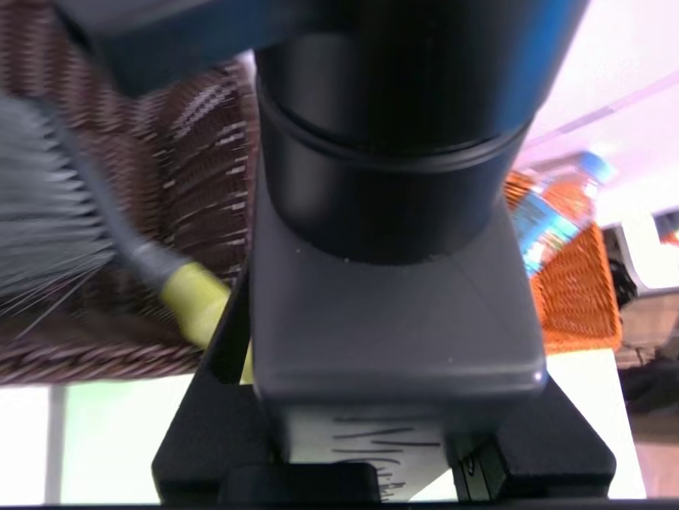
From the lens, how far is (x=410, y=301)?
0.288ft

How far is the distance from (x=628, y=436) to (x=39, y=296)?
2.667 ft

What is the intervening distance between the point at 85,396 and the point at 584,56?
415 millimetres

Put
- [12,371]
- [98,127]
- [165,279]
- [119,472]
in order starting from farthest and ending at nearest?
[98,127]
[119,472]
[165,279]
[12,371]

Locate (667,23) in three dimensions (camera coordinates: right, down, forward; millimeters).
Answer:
(221, -156, 318)

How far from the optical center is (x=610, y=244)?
980 millimetres

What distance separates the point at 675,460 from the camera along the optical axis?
2.042 m

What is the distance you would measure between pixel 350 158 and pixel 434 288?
0.032m

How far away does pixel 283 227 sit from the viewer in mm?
95

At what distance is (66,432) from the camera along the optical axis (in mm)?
264

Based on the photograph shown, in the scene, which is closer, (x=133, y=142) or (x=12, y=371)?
(x=12, y=371)

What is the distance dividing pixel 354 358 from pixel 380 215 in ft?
0.085

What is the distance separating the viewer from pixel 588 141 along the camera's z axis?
1.527 feet

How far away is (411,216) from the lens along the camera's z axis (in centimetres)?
8.1

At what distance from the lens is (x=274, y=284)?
3.47 inches

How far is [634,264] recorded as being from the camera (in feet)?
2.957

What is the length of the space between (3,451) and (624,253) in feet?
3.313

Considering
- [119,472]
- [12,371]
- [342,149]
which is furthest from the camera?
[119,472]

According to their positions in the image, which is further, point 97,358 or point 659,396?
point 659,396

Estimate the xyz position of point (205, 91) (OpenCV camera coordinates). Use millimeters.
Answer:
(-88, -107, 294)

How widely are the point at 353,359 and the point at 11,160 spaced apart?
0.224m

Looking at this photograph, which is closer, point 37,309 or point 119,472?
point 37,309

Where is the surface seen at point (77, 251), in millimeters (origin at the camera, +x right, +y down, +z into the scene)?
(-128, -2, 215)
